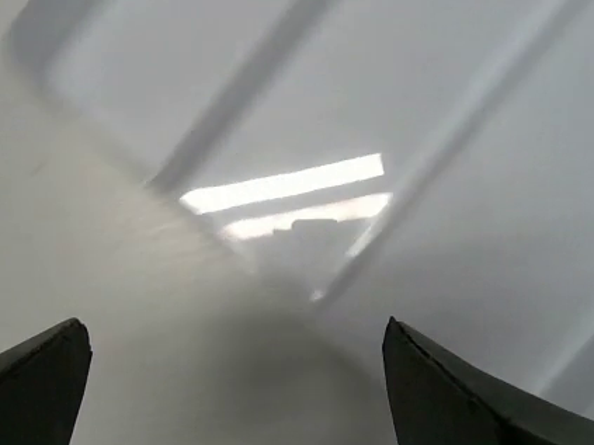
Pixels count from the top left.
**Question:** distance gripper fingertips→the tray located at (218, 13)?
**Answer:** 15.9 centimetres.

